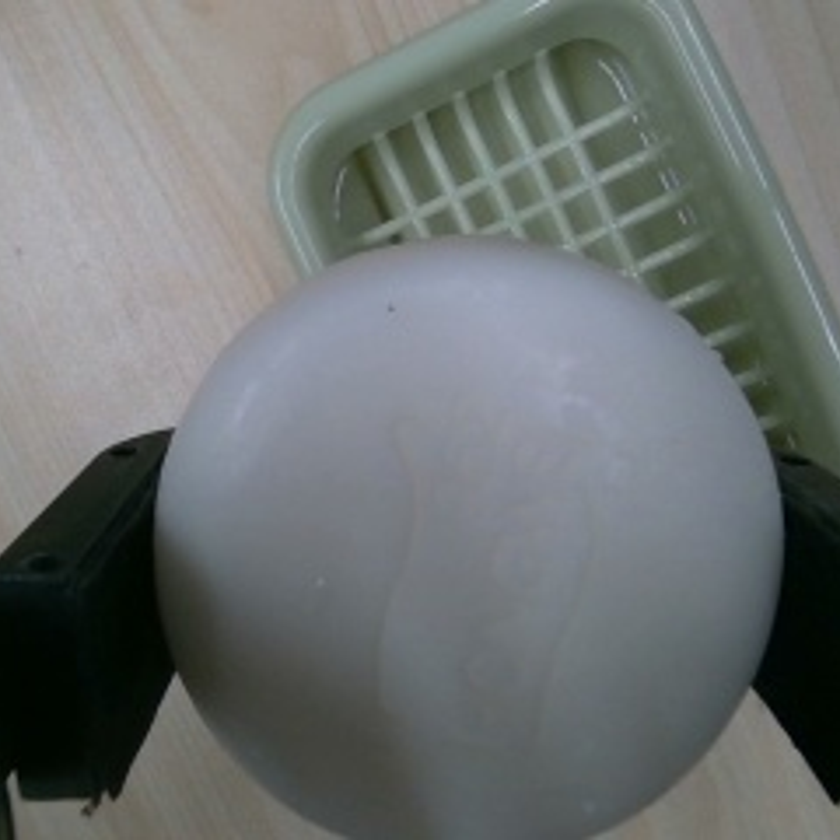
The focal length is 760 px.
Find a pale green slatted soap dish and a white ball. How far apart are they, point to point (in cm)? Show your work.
Pale green slatted soap dish: pixel (544, 127), depth: about 15.2 cm
White ball: pixel (470, 519), depth: about 6.9 cm
Difference in the image plane: about 7.2 cm
Depth difference = 15.2 - 6.9 = 8.3 cm
Total distance = sqrt(difference in the image plane^2 + depth difference^2) = sqrt(7.2^2 + 8.3^2) = 11.0 cm
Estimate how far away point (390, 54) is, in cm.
13.9
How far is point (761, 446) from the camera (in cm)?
7.6
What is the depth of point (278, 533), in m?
0.071
